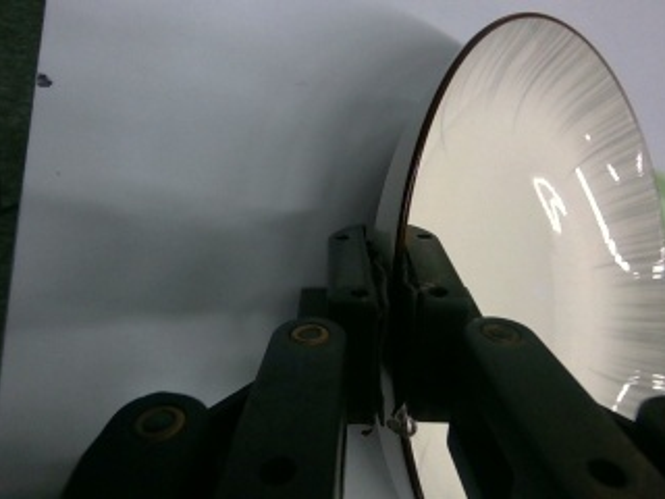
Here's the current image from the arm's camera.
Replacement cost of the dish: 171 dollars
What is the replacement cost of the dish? 171 dollars
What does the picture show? A black two-fingered gripper is holding the rim of a shiny cream dish with a dark brown edge, against a pale surface.
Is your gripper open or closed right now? It is closed on the rim of a dish.
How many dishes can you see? There is one dish.
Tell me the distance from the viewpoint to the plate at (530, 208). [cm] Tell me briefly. It's about 17.9 centimeters away.
